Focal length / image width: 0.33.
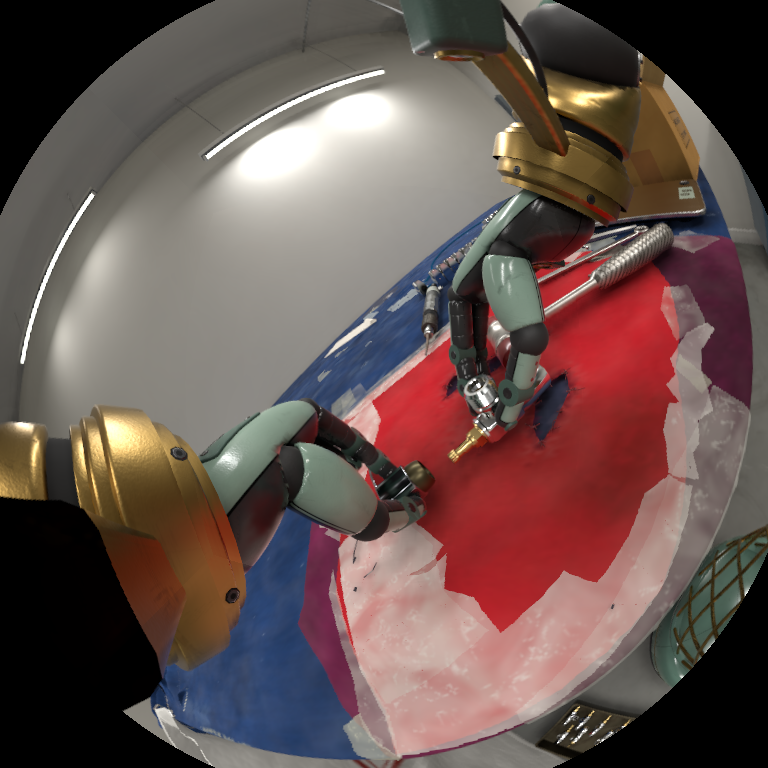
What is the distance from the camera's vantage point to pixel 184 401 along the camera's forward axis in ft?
3.398

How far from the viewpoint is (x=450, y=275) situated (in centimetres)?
49.4

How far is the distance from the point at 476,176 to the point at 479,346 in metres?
1.710

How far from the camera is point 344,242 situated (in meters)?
1.084

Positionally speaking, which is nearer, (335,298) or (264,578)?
(264,578)

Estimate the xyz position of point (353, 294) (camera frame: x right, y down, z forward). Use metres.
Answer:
(-0.147, -0.432, 1.161)

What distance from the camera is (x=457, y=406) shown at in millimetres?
196

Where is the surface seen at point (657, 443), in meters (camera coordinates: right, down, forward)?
(0.123, 0.027, 0.063)

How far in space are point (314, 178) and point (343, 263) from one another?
513 mm

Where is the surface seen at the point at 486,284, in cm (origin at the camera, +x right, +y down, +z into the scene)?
(4.6, -4.4, 10.0)

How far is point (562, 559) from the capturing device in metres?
0.068

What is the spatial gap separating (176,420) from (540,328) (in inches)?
60.65

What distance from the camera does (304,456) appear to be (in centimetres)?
7.4

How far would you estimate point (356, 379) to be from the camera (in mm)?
459

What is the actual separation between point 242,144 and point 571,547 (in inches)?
68.81

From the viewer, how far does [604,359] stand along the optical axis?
0.377 feet

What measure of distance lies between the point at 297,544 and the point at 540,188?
0.311m

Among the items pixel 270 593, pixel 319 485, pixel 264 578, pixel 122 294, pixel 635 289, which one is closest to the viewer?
pixel 319 485

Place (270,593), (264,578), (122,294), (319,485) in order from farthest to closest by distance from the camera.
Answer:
(122,294), (264,578), (270,593), (319,485)

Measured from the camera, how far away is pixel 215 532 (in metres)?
0.033

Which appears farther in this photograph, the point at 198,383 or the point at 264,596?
the point at 198,383

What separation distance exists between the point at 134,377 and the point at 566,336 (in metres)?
1.692

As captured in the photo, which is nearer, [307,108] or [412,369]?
[412,369]
